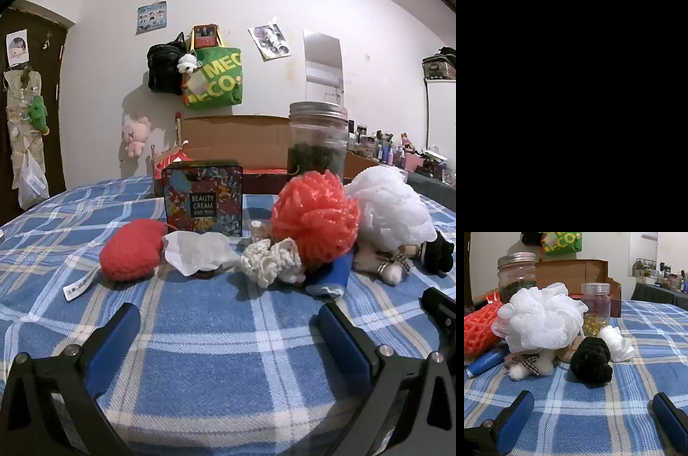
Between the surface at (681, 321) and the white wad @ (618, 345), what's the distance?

262 millimeters

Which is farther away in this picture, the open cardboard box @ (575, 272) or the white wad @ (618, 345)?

the open cardboard box

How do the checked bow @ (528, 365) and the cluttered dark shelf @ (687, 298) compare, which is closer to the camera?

the checked bow

